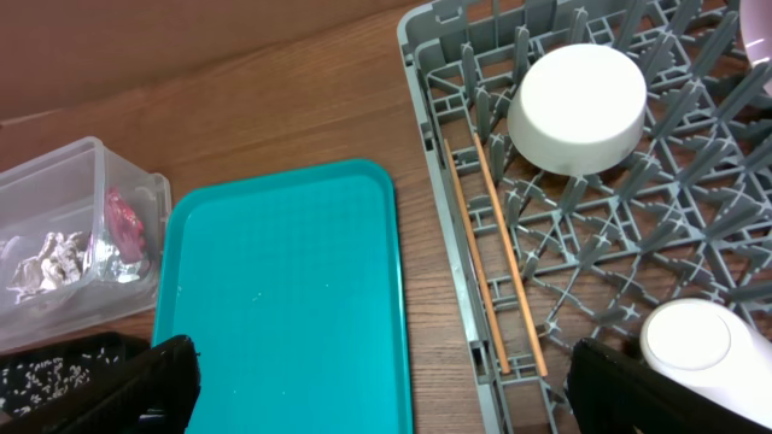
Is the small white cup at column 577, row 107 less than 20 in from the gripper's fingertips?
Yes.
